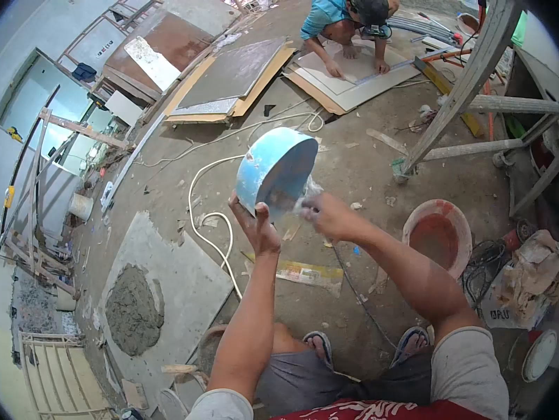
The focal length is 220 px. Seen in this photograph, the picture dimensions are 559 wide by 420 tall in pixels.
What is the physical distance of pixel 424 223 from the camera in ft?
1.93

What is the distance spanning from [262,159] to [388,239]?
219 mm

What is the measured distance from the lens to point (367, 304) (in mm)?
636

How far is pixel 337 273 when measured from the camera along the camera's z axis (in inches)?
28.51

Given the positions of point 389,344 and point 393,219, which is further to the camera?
point 393,219

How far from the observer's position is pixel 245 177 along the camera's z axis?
1.006 feet

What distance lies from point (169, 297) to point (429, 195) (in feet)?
4.21

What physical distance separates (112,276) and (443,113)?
6.542 ft

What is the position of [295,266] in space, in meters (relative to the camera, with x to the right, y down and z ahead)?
(0.060, 0.213, 0.798)

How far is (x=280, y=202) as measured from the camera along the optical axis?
418mm

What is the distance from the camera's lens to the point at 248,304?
0.33 meters

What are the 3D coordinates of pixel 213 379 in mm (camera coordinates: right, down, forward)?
(-101, 268, 249)

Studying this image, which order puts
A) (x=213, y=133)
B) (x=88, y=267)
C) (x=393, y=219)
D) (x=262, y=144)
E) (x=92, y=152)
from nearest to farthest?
(x=262, y=144), (x=393, y=219), (x=213, y=133), (x=88, y=267), (x=92, y=152)

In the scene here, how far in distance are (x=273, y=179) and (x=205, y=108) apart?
1.20 meters

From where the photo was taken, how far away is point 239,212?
0.36 meters

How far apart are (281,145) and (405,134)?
2.611 feet

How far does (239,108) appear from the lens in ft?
3.83

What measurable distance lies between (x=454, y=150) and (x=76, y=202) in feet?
11.74

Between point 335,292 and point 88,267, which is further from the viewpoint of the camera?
point 88,267

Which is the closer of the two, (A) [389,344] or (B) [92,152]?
(A) [389,344]

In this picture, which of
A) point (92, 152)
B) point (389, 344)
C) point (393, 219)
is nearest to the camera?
point (389, 344)

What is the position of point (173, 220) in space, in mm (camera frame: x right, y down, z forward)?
(-626, 61, 1163)

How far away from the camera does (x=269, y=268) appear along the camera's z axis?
35.7 centimetres
